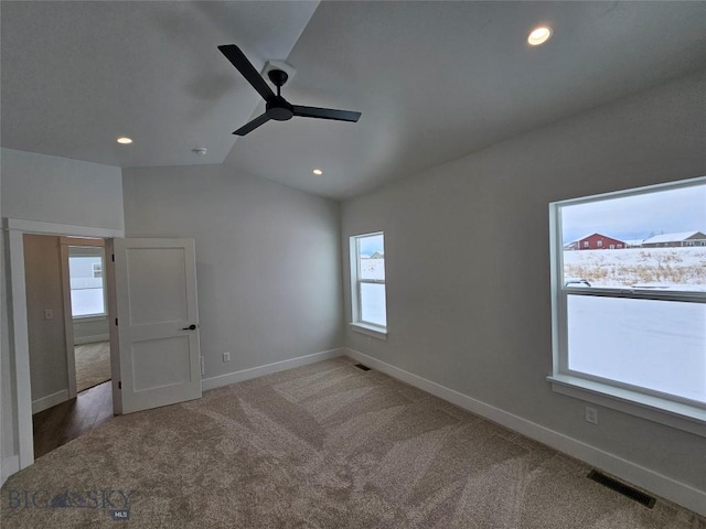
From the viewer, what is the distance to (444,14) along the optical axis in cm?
154

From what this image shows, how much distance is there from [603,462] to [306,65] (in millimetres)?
3465

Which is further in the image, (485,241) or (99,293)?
(99,293)

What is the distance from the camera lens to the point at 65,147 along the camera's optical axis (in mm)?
2750

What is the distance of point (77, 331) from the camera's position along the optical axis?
6.38m

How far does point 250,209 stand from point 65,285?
8.13ft

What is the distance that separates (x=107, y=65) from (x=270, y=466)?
2936 millimetres

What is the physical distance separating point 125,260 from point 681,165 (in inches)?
189

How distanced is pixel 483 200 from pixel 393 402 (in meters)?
2.34

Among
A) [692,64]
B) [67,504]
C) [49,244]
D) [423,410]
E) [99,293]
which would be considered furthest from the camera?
[99,293]

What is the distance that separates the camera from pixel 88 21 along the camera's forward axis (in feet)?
4.89

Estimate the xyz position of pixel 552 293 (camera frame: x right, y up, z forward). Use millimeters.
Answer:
(1606, -236, 2465)

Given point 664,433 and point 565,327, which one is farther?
point 565,327

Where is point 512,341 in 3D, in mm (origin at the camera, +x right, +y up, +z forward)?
(1430, -688, 2740)

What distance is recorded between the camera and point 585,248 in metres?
2.36

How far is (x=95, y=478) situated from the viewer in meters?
2.33

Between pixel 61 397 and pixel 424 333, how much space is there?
176 inches

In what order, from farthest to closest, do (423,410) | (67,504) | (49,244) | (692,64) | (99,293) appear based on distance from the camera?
(99,293)
(49,244)
(423,410)
(67,504)
(692,64)

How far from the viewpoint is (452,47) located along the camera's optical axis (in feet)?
5.74

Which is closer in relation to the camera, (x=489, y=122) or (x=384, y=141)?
(x=489, y=122)

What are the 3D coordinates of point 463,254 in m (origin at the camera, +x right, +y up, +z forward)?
(1.14, 0.11, 3.14)

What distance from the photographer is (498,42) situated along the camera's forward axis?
168 centimetres

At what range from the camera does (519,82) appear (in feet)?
6.48
